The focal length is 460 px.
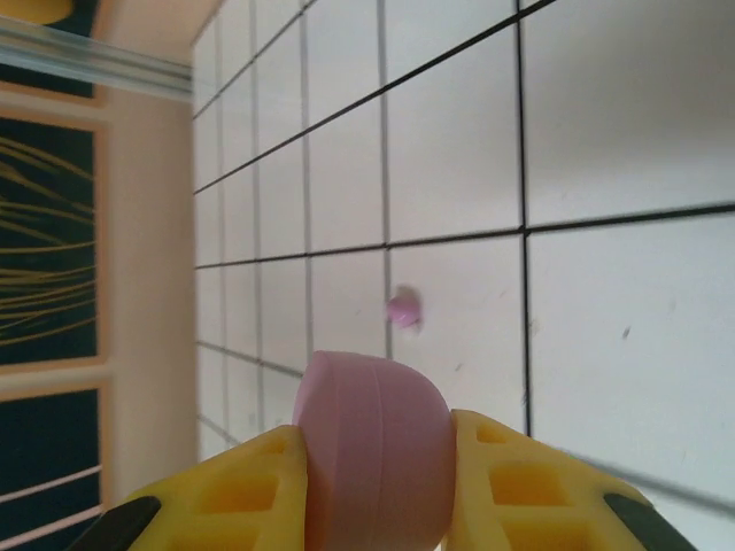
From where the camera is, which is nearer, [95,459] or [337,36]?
[337,36]

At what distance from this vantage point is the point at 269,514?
65 millimetres

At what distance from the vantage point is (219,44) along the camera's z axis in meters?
0.523

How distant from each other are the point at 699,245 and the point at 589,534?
137 millimetres

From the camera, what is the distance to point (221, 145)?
0.526m

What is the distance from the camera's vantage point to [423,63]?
0.260m

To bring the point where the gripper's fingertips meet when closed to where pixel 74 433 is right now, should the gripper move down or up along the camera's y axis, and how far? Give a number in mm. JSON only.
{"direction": "down", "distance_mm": 167}

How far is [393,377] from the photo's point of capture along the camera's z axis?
0.306 feet

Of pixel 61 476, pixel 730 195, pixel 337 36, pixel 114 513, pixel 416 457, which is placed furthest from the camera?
pixel 61 476

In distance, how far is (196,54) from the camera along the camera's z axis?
0.594m

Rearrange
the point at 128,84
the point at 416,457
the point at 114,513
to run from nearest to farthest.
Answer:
the point at 114,513, the point at 416,457, the point at 128,84

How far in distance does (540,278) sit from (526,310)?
1.6cm

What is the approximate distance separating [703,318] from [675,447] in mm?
48

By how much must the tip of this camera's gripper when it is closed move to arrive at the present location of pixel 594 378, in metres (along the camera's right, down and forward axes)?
(0.091, 0.006, 0.091)

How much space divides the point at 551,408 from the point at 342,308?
168 millimetres

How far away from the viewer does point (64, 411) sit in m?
0.587

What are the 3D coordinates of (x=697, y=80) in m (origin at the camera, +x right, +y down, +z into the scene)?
(0.113, -0.068, 0.154)

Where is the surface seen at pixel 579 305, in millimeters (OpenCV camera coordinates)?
(89, 11, 189)

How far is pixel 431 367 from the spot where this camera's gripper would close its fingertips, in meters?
0.170

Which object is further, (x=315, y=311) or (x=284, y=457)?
(x=315, y=311)

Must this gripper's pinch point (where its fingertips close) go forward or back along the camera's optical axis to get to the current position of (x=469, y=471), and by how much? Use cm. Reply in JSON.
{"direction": "back", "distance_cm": 1.9}

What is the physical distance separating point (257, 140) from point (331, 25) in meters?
0.144

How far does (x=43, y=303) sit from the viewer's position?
1.899 feet

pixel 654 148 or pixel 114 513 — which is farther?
pixel 654 148

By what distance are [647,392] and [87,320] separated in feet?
2.133

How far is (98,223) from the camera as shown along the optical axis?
2.023 ft

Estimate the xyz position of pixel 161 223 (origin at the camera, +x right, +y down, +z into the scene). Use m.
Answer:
(-0.302, -0.084, 0.662)
